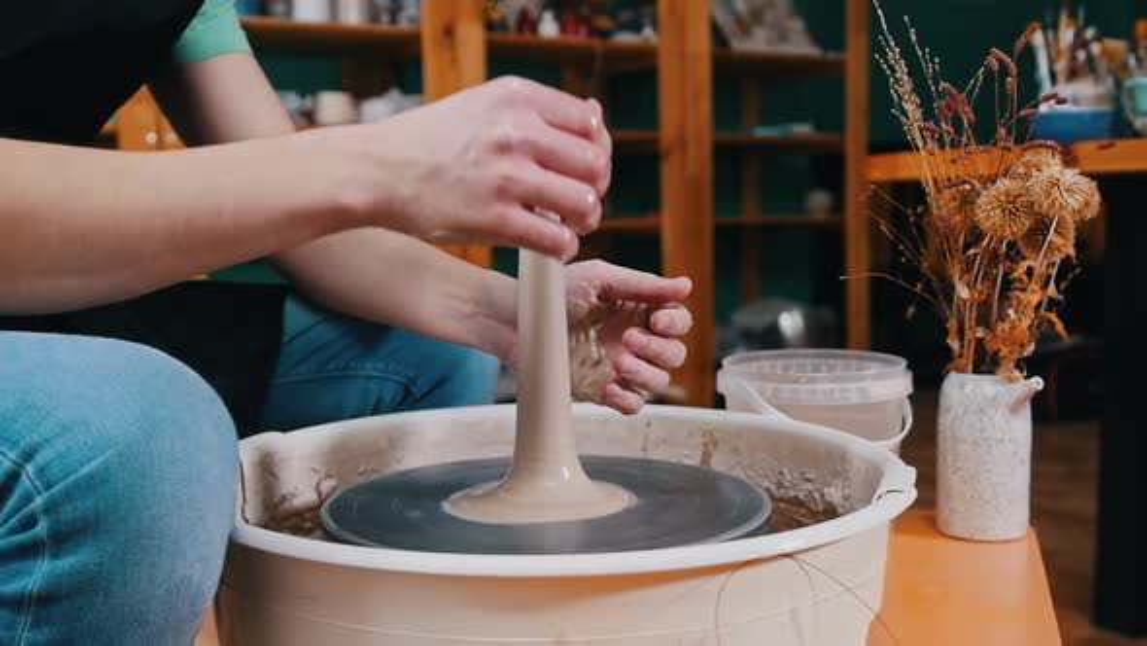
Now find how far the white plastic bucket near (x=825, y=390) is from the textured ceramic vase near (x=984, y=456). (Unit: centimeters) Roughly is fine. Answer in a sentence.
The 3D distance between the textured ceramic vase near (x=984, y=456) and the white plastic bucket near (x=825, y=390) comes to 15 cm.
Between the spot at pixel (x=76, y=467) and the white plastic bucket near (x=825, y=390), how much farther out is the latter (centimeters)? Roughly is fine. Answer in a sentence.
The additional distance from the camera to the white plastic bucket near (x=825, y=390), beyond the spot at pixel (x=76, y=467), is 55 cm.
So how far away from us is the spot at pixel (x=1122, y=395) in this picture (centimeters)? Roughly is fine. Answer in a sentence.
The scene depth at the spot at pixel (x=1122, y=395) is 183 cm.
